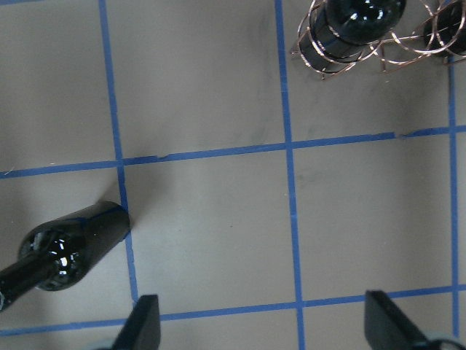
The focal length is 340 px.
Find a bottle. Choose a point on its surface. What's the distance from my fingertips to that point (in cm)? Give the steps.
Where the fingertips would meet: at (260, 299), depth ≈ 16.0 cm
Bottle: at (59, 251), depth ≈ 33.0 cm
Forward = object depth - fingertip depth = 33.0 - 16.0 = 17.0 cm
Right of the fingertips ≈ -18.6 cm
Down from the fingertips ≈ 1.8 cm
Distance = √(forward² + right² + down²) = √(17.0² + (-18.6)² + 1.8²) = 25.3 cm
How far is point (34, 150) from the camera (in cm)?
48.4
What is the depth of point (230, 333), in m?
0.516
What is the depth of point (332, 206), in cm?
49.8
